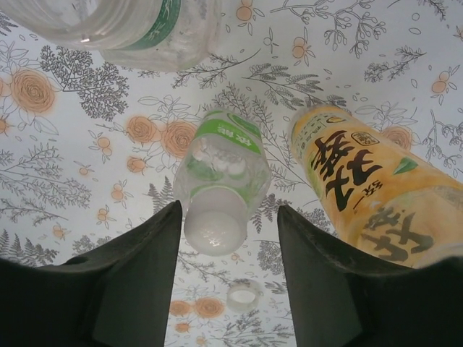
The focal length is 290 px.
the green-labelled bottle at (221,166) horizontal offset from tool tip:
5 millimetres to the left
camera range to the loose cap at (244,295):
376 millimetres
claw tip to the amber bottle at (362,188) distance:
67 millimetres
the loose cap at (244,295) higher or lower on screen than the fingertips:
lower
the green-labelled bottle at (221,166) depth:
160 millimetres
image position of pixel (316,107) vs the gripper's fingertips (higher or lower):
higher
